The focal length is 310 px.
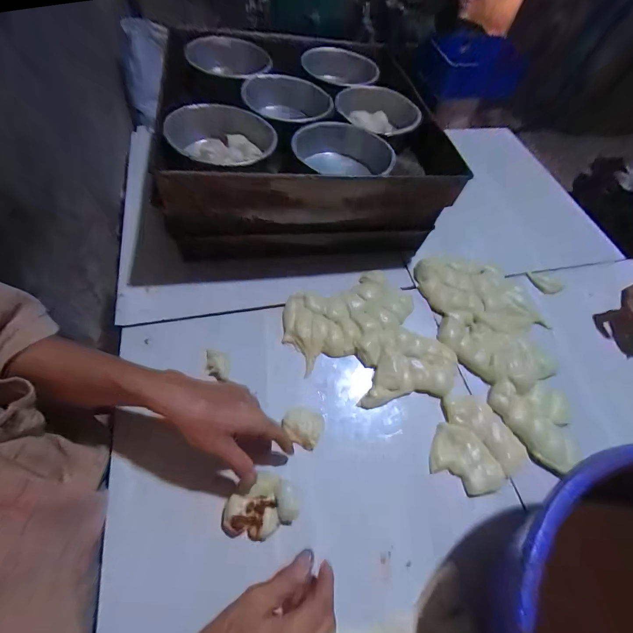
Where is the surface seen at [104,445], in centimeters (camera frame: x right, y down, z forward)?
(-26.2, 15.9, 37.6)

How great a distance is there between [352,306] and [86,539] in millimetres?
426

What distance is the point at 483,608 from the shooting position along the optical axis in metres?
0.320

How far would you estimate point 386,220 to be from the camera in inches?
19.82

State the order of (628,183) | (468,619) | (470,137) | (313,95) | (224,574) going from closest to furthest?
1. (468,619)
2. (224,574)
3. (313,95)
4. (470,137)
5. (628,183)

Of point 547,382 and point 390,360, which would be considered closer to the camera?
point 390,360

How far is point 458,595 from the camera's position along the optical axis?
0.331 meters

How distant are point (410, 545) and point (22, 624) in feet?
1.198

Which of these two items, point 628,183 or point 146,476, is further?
point 628,183

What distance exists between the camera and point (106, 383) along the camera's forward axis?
296 mm

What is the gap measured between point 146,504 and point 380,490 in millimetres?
293

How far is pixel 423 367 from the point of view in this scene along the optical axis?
46.3cm

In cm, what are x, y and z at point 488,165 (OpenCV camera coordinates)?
(54.0, -47.2, 95.7)

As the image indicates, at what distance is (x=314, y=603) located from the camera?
27.0 cm

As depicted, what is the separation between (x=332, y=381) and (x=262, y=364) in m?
0.112

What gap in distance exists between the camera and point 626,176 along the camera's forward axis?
1.565 meters

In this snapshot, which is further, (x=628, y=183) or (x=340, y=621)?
(x=628, y=183)

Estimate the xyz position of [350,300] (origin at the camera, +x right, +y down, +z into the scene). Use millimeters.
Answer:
(56, -27, 509)

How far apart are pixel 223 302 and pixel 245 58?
0.544 meters

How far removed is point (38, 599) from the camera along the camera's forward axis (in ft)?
0.835

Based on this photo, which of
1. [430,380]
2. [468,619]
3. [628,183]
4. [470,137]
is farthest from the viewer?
[628,183]

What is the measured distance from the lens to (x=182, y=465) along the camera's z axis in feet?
1.240

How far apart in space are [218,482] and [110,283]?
1.106 m
